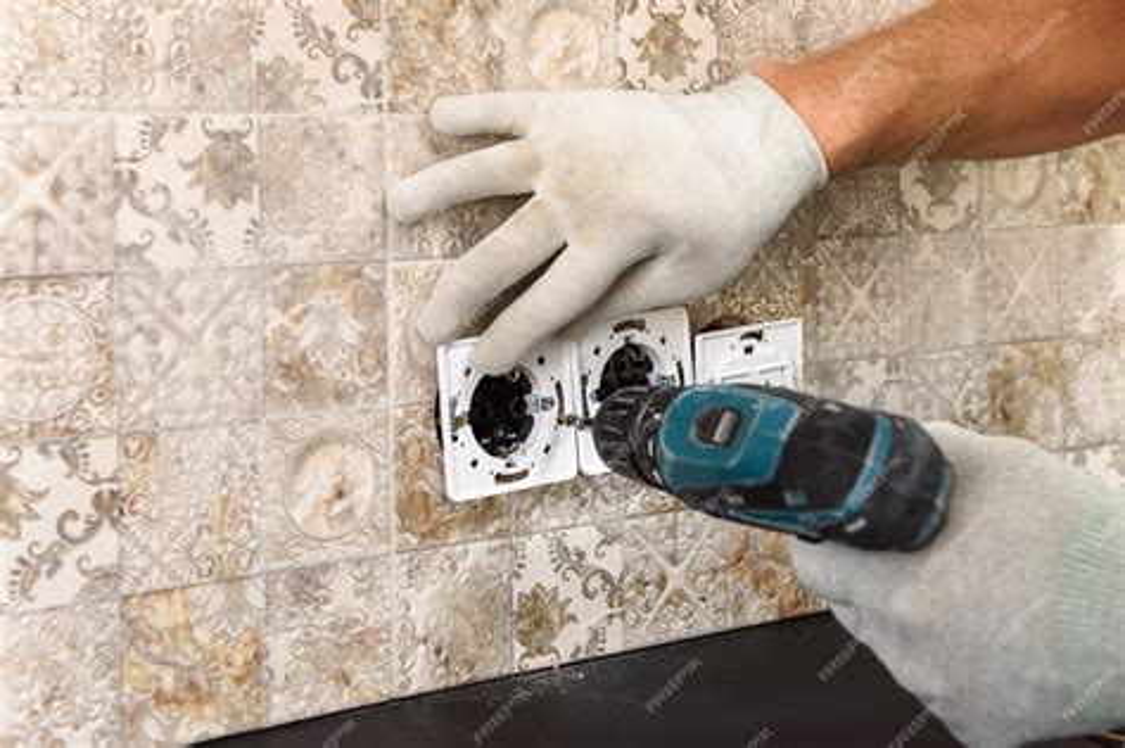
- Along the viewing direction, how far away is the cordless drill?
A. 62.5 centimetres B. 41.3 centimetres
- A. 62.5 centimetres
- Tell me how far into the scene the white work glove at (606,203) sits, measured from the camera.
A. 75.5 centimetres B. 41.8 centimetres
- A. 75.5 centimetres
- Depth estimate for the electrical outlet at (627,366), please.
A. 83.6 centimetres B. 34.8 centimetres C. 54.0 centimetres
- A. 83.6 centimetres
- Taking point (335,43) as the reference, how far behind it is point (884,203) in depth?
A. 21.8 centimetres B. 10.2 centimetres C. 14.9 centimetres D. 7.0 centimetres
- C. 14.9 centimetres
- The wall mounted outlet at (506,421): less than 40 centimetres from camera?
A. Yes B. No
- B. No
- what is distance of point (967,302) to the camera
A. 59.4 centimetres B. 93.3 centimetres
- B. 93.3 centimetres
